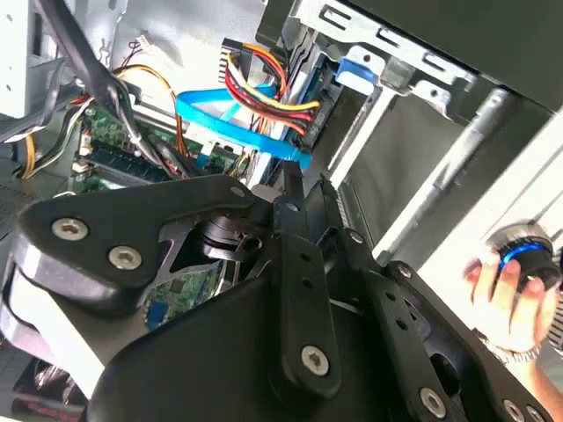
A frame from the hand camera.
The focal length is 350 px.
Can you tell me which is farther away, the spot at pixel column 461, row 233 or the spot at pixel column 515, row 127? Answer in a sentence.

Between the spot at pixel column 461, row 233 and the spot at pixel column 515, row 127, the one lying at greater depth is the spot at pixel column 461, row 233.

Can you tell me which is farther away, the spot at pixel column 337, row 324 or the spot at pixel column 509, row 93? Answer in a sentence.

Between the spot at pixel column 337, row 324 and the spot at pixel column 509, row 93, the one lying at greater depth is the spot at pixel column 509, row 93.

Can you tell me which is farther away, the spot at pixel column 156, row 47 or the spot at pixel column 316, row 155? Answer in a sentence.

Between the spot at pixel column 156, row 47 and the spot at pixel column 316, row 155, the one lying at greater depth is the spot at pixel column 156, row 47.

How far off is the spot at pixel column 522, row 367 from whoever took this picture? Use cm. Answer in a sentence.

The spot at pixel column 522, row 367 sits 43.8 centimeters from the camera.

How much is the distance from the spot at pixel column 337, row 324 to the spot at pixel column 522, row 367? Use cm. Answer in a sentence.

From the spot at pixel column 337, row 324 to the spot at pixel column 522, row 367 it is 49.1 centimeters.

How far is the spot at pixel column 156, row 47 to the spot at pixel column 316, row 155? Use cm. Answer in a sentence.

The direct distance between the spot at pixel column 156, row 47 and the spot at pixel column 316, row 155 works out to 19.8 centimeters.

